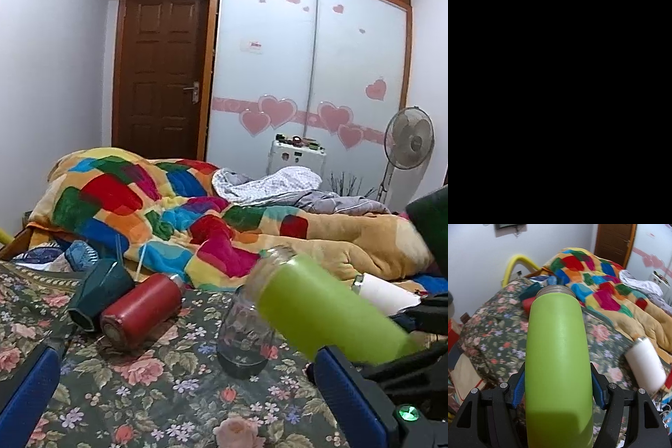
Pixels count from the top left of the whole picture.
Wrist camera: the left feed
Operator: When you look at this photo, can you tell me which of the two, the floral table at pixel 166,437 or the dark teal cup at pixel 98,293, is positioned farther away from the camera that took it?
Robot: the dark teal cup
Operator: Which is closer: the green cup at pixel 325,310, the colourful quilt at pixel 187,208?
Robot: the green cup
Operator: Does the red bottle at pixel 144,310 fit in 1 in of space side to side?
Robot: no
